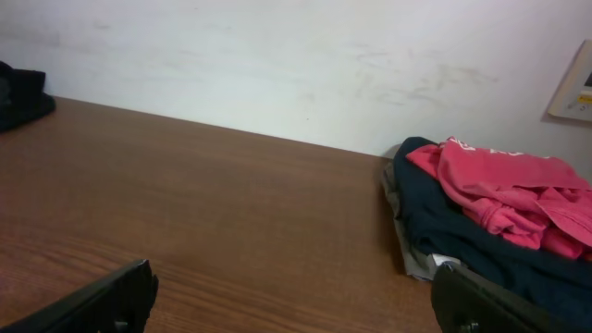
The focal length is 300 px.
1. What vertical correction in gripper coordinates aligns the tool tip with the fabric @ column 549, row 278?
Down by 14.9 cm
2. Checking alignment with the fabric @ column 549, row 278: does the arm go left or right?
Right
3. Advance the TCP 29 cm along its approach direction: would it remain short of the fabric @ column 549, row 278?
No
